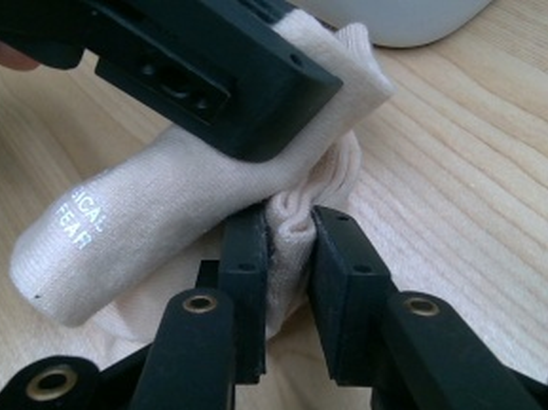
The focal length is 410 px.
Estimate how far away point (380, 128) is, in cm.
13.5
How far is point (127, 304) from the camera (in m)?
0.10
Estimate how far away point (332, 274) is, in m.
0.07
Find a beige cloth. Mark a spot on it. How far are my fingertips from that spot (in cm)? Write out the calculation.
Where the fingertips would meet: pixel (286, 251), depth ≈ 11.2 cm
Beige cloth: pixel (110, 234), depth ≈ 7.8 cm
Ahead = object depth - fingertip depth = 7.8 - 11.2 = -3.4 cm
Right of the fingertips ≈ -3.6 cm
Down from the fingertips ≈ -0.5 cm
Straight-line distance = √(ahead² + right² + down²) = √((-3.4)² + (-3.6)² + (-0.5)²) = 5.0 cm
